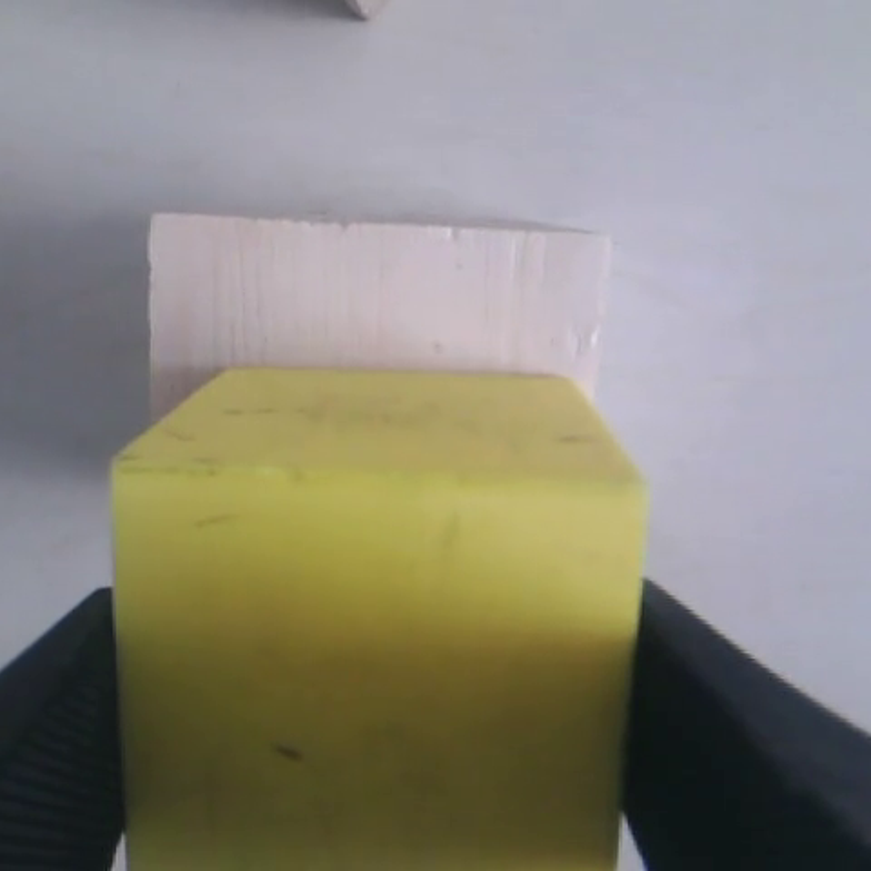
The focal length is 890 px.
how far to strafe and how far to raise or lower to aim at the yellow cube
0.0 centimeters right / 2.5 centimeters up

